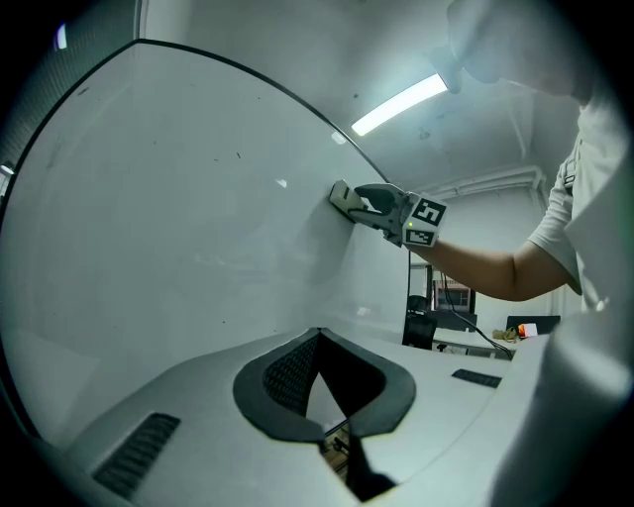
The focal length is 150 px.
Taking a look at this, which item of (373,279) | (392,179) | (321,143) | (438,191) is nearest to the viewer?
(321,143)

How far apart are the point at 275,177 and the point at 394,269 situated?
50.9 cm

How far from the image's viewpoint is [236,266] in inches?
7.45

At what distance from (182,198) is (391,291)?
1.997ft

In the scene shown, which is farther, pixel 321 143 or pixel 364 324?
pixel 364 324

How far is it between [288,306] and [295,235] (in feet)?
0.40

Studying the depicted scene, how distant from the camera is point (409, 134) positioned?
4.982 ft

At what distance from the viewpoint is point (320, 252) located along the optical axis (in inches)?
11.50

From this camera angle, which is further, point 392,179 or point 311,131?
point 392,179

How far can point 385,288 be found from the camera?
1.561 ft

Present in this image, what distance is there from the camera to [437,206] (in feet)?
0.74

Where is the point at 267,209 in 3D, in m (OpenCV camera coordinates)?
(-0.079, -0.071, 0.225)

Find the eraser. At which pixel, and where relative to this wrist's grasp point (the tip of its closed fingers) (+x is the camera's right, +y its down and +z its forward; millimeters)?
(341, 198), offset (41, -169, 189)

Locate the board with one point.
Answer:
(149,219)

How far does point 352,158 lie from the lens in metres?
0.40

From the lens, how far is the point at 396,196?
29.5 cm

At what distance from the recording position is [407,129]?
1.47 m

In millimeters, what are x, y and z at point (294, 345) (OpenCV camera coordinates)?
(-14, 57, 84)

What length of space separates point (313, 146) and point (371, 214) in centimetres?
20.5
